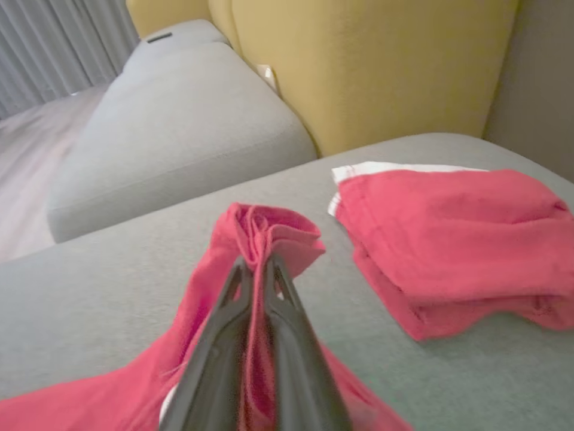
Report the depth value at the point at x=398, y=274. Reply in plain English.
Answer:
From the lens, the point at x=398, y=274 is about 187 mm away.
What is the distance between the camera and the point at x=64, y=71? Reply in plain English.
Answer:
The point at x=64, y=71 appears at a camera distance of 2980 mm.
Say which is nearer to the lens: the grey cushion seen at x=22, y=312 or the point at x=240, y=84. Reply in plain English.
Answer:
For the grey cushion seen at x=22, y=312 versus the point at x=240, y=84, closer to the camera is the grey cushion seen at x=22, y=312.
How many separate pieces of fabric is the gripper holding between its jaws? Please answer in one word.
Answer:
One
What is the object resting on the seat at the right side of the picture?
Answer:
It is a folded red cloth item with some white fabric at its edge.
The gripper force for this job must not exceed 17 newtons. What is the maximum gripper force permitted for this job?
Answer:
17 newtons
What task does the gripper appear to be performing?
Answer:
Handling or folding clothes
